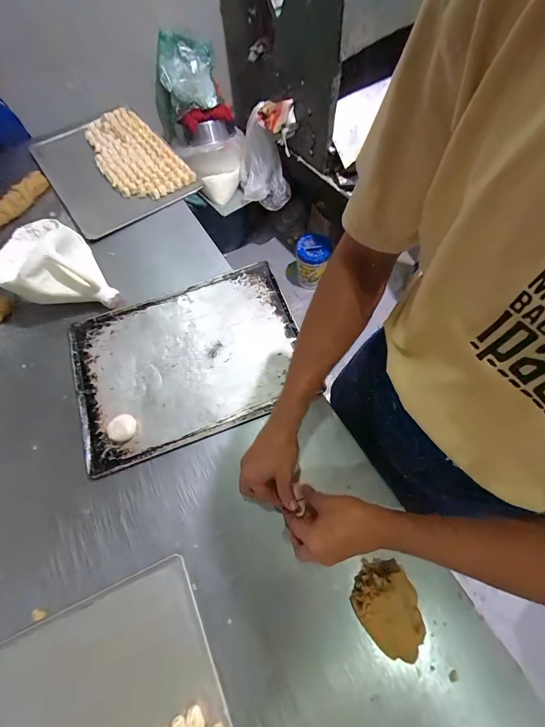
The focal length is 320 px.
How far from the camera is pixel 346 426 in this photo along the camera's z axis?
0.604 meters

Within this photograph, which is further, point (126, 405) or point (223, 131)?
point (223, 131)

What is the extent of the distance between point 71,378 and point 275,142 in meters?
1.223

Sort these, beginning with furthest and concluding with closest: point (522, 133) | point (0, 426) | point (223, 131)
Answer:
point (223, 131) > point (0, 426) > point (522, 133)

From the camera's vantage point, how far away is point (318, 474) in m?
0.566

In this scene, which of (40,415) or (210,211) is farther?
(210,211)

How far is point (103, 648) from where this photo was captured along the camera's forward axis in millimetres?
484

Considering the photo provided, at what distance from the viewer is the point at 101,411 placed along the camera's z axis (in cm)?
62.2

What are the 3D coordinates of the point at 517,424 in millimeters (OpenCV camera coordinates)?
(221, 55, 285)

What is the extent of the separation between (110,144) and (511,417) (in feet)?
3.912

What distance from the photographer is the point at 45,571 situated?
531mm

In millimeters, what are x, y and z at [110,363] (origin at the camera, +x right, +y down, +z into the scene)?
(-343, -1, 668)

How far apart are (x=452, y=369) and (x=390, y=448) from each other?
11.57 inches

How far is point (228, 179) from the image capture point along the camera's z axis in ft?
4.852

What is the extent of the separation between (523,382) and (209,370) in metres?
0.512

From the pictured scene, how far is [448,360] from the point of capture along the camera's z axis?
1.053 ft

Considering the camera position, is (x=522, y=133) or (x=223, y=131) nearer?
(x=522, y=133)

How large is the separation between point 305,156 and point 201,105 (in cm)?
52.2

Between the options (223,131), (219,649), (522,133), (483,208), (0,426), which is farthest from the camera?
(223,131)

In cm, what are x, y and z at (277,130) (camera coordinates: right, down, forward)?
(1.9, -92.5, 125.0)

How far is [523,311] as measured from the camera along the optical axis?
23.3 centimetres

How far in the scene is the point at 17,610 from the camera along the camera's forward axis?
1.658ft

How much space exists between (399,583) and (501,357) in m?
0.389
